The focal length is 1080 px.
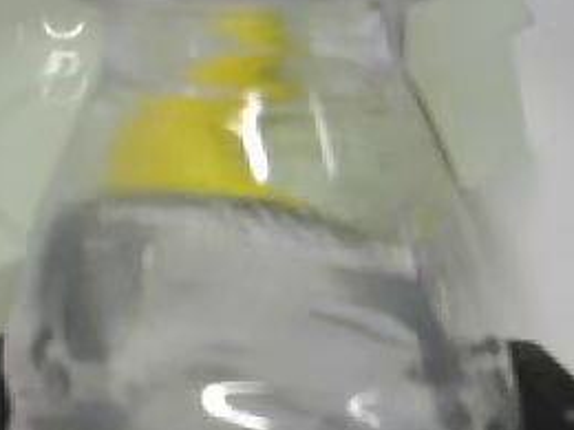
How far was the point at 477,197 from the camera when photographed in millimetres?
316

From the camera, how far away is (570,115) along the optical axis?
1.136 feet

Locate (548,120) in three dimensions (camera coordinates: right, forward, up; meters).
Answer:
(0.082, 0.345, 0.030)

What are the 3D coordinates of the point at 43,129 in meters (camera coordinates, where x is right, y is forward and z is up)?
(-0.073, 0.321, 0.026)

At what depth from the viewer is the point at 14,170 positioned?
1.004 ft

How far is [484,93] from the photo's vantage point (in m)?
0.273

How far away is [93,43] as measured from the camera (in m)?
0.352

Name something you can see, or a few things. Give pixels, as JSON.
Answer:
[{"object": "bottle", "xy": [250, 188]}]

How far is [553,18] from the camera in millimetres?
389

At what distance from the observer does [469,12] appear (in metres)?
0.297

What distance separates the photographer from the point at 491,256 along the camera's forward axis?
29.6 cm
